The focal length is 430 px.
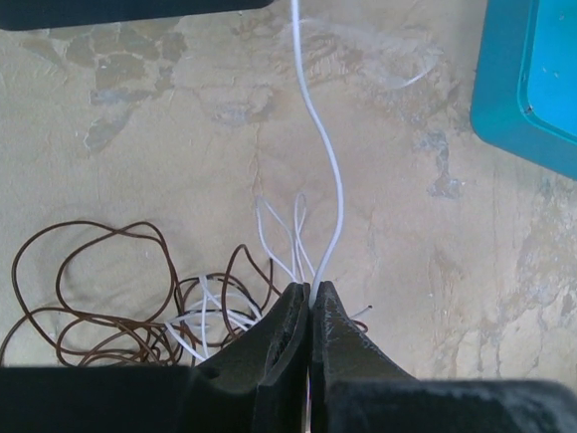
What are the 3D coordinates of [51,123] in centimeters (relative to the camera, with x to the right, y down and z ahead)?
(-13.3, -5.2, 25.6)

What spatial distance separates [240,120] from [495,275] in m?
0.24

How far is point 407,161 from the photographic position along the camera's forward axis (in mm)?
325

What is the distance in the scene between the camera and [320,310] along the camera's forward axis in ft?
0.36

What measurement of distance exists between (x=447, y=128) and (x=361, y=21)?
4.26 inches

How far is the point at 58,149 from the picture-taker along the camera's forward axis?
0.26m

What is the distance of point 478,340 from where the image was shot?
331 millimetres

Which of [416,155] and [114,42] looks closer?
[114,42]

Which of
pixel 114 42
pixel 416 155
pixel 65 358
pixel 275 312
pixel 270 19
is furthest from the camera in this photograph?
pixel 416 155

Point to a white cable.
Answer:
(334, 166)

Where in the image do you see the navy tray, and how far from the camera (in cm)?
[105,1], 24.7 cm

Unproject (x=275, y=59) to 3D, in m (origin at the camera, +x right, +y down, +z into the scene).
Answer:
(-0.008, -0.109, 0.299)

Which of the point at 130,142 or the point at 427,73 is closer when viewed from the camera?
the point at 130,142

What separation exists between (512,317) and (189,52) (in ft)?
1.06

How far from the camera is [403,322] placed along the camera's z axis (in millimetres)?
312

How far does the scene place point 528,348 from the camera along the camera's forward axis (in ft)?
1.14

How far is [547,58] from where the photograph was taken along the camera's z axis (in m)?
0.38

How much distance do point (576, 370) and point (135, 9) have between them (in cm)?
45.1

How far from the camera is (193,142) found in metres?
0.28
